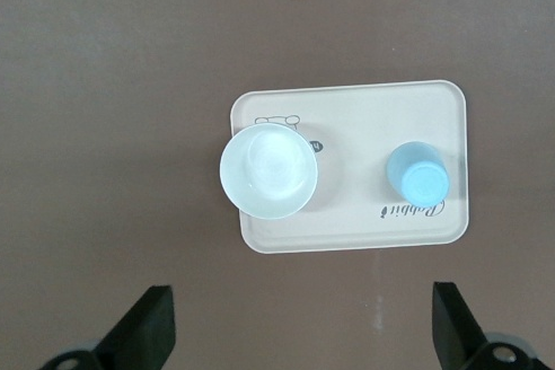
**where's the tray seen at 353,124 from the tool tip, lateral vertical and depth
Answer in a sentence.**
To touch the tray, the robot must shift its gripper 3.7cm right, 2.8cm up and 41.9cm forward.

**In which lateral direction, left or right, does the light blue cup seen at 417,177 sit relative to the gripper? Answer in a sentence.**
Relative to the end effector, the light blue cup seen at 417,177 falls on the right.

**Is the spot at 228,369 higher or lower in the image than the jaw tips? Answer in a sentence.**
The spot at 228,369 is lower in the image.

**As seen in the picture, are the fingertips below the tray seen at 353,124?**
Yes.

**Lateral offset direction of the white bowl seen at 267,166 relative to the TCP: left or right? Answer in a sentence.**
Aligning the TCP with the white bowl seen at 267,166 requires a shift to the left.

